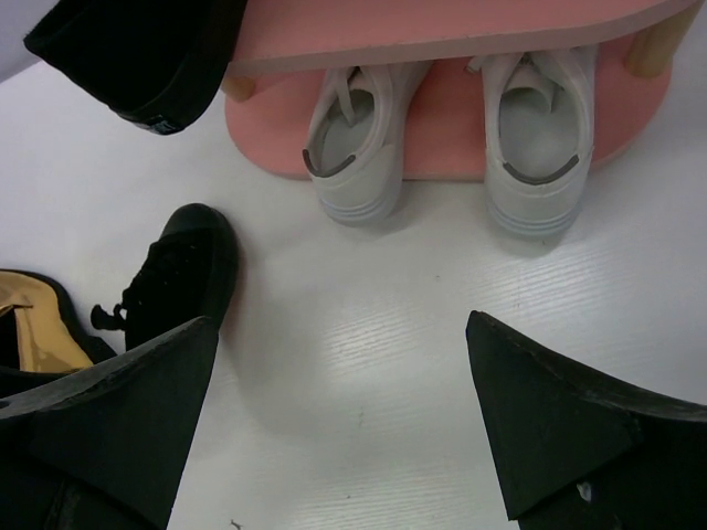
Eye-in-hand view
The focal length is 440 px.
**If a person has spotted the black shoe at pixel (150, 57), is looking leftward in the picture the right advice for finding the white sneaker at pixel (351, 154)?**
No

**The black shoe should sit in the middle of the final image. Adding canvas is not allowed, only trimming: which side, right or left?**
Right

